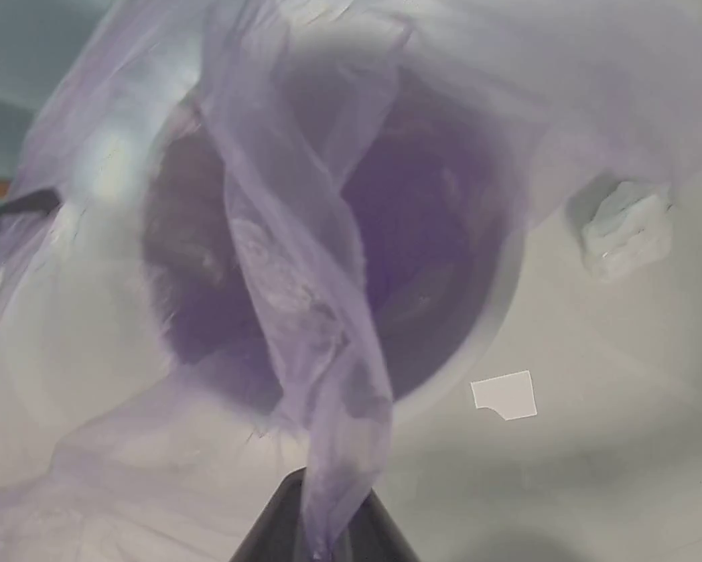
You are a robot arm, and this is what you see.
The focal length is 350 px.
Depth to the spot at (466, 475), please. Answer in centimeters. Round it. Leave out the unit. 32
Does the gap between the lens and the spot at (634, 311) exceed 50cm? No
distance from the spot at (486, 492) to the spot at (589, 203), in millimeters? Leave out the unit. 320
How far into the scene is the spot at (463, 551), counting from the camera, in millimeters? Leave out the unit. 312
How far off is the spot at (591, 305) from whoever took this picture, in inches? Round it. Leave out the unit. 13
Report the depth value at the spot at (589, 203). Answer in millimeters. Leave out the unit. 328
